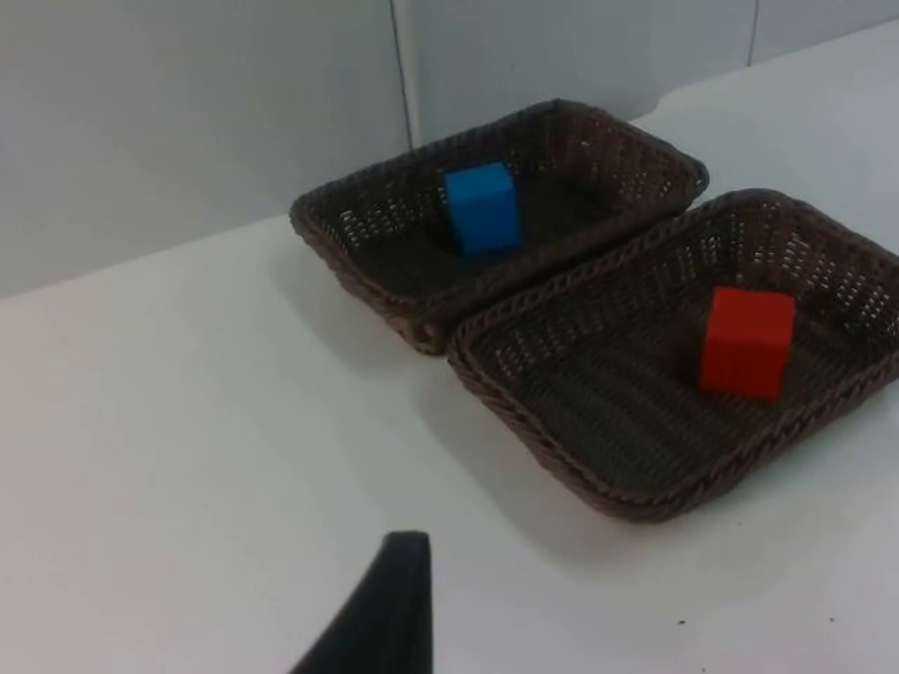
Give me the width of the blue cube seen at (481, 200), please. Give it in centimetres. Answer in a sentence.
My estimate is 4.9 centimetres.
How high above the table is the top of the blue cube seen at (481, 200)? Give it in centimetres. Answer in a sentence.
Its top is 7.1 centimetres up.
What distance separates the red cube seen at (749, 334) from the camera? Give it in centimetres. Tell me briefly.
Roughly 53.0 centimetres from the viewpoint.
